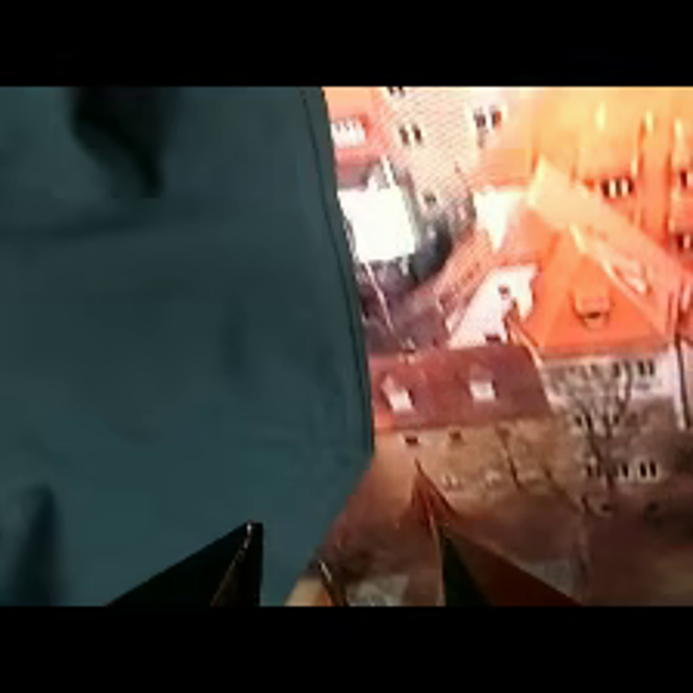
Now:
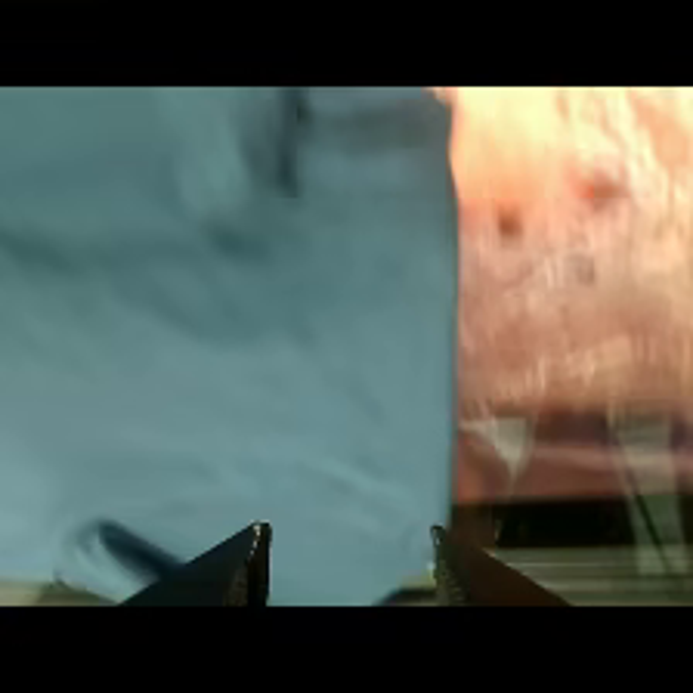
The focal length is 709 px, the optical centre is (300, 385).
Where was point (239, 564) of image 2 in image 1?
on the gripper
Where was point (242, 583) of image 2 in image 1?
on the gripper
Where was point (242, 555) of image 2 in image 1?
on the gripper
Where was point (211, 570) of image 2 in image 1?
on the gripper
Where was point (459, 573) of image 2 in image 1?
on the gripper
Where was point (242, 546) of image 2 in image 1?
on the gripper
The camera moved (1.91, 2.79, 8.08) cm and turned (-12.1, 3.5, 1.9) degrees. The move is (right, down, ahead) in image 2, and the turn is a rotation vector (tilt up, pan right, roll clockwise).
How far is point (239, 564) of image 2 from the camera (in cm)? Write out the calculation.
Match in image 1: it moves with the camera, so can't triangulate
Estimated depth ≈ 16.3 cm
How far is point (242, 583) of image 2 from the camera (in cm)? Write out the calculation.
Match in image 1: it moves with the camera, so can't triangulate
Estimated depth ≈ 16.8 cm
